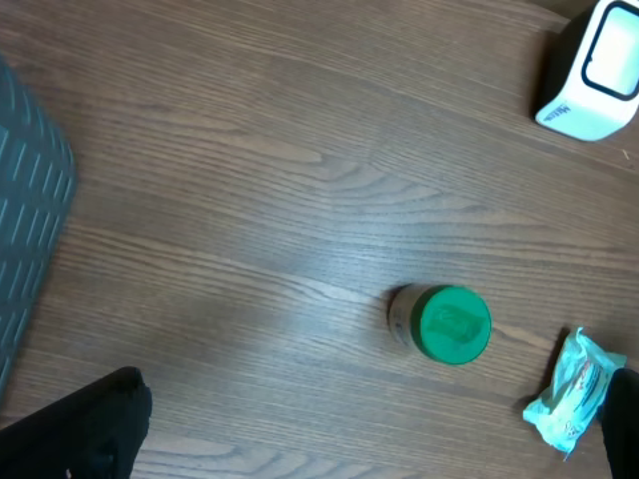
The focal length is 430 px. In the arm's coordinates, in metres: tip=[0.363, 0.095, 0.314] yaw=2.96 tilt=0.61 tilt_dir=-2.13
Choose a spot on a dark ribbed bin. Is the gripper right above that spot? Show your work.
Dark ribbed bin: at (4, 181)
Where the gripper would land: (270, 309)
Offset right in the image ≈ -0.164 m
Offset up in the image ≈ 0.082 m
Image right, in the arm's axes = (cos(yaw), sin(yaw)) = (cos(2.96), sin(2.96)) = (-0.984, 0.181)
Image up, in the arm's axes = (-sin(yaw), cos(yaw)) = (-0.181, -0.984)
Move = offset right · image right + offset up · image up = -0.164 · (-0.984, 0.181) + 0.082 · (-0.181, -0.984) = (0.147, -0.110) m
Target = tip + move = (0.363, 0.095) + (0.147, -0.110) = (0.510, -0.015) m
Length of the move = √(0.147² + (-0.110)²) = 0.184 m
Lined up (within 0.02 m)? 0.184 ≥ 0.02, so no
